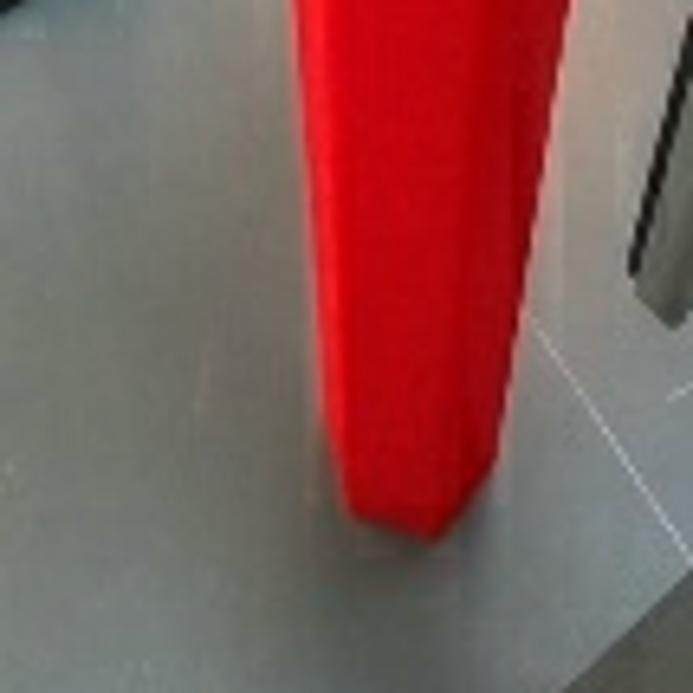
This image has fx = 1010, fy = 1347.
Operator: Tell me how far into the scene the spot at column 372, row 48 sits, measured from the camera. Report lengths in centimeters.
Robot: It's 12.8 cm away.
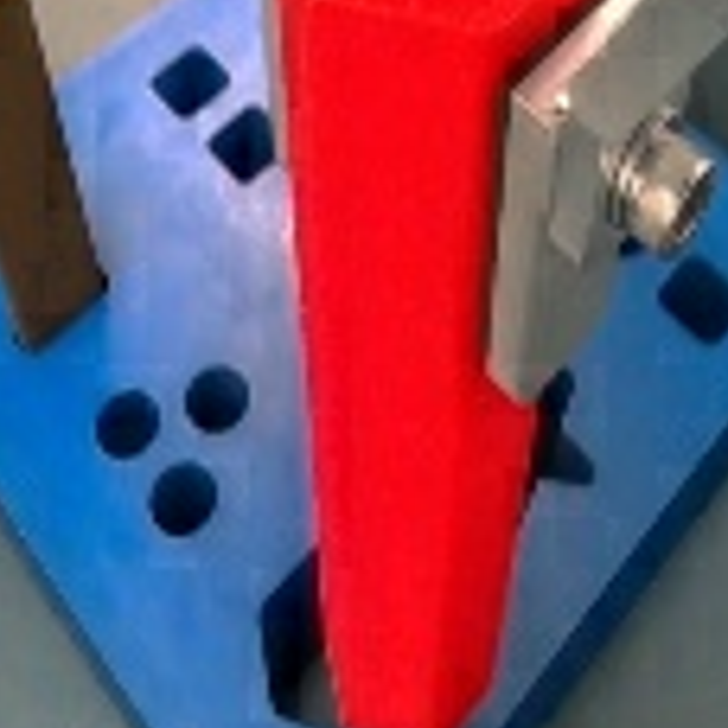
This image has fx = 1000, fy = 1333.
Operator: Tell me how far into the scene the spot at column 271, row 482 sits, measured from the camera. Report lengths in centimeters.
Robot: It's 28.0 cm away.
